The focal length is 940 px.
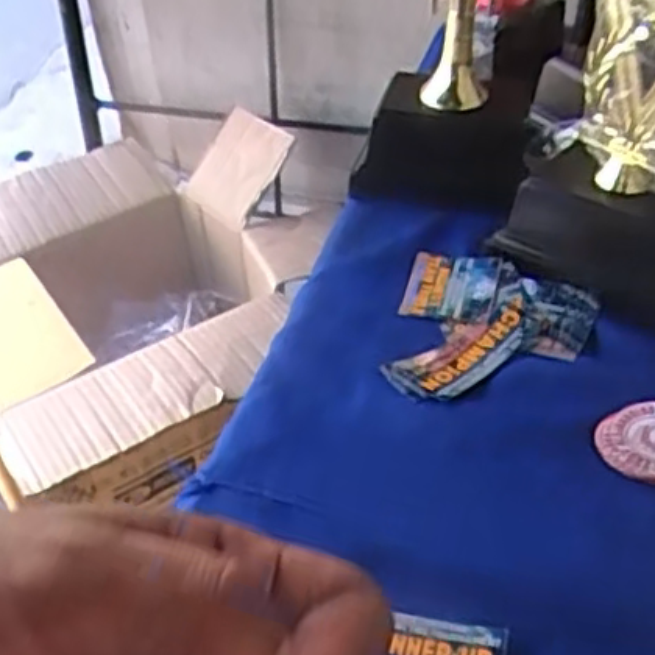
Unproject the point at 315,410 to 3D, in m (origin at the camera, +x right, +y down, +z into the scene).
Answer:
(-0.006, 0.044, 0.489)

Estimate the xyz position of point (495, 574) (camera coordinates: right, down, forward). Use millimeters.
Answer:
(72, 106, 404)

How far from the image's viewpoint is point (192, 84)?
0.99m

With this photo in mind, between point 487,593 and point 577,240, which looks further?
point 577,240

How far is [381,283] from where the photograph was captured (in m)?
0.57

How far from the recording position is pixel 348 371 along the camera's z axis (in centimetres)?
51.1

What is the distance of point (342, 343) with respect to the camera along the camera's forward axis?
528mm

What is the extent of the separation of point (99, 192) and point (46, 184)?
5.4 centimetres

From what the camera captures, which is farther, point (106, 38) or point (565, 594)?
point (106, 38)

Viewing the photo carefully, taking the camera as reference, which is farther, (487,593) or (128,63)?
(128,63)

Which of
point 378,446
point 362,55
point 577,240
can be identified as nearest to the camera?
point 378,446

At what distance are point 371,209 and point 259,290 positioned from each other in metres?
0.24

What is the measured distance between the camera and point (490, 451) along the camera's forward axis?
0.47m

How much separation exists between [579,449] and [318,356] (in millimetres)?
147

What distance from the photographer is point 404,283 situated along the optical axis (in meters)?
0.57

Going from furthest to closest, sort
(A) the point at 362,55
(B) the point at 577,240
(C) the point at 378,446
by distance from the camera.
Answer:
(A) the point at 362,55 > (B) the point at 577,240 > (C) the point at 378,446

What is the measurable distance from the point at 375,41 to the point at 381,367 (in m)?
0.51

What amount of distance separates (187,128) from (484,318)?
583mm

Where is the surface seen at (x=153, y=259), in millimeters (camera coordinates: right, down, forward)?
(-181, -70, 968)

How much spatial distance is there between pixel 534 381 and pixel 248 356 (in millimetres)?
302

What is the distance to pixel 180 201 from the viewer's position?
956 mm

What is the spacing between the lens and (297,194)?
41.54 inches

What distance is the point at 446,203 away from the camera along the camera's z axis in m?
0.62
